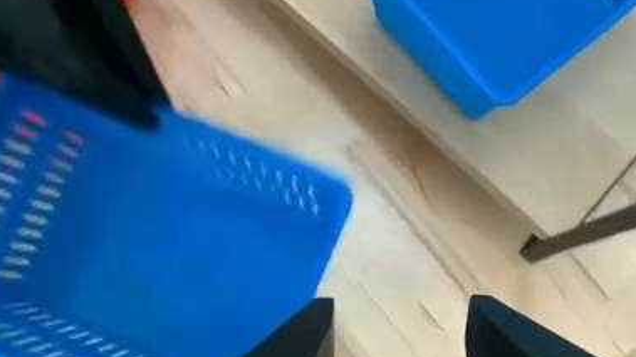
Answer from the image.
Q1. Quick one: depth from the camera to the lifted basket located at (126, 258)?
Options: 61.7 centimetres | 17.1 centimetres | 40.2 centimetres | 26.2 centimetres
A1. 26.2 centimetres

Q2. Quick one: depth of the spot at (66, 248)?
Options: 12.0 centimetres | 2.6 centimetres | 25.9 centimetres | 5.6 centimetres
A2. 25.9 centimetres

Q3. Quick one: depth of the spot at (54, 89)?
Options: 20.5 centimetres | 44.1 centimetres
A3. 20.5 centimetres

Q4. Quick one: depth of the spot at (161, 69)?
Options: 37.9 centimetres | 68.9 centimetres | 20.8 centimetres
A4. 37.9 centimetres

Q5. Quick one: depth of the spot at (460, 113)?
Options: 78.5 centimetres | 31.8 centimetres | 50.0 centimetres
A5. 31.8 centimetres

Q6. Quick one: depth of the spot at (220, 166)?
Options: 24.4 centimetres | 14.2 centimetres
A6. 24.4 centimetres

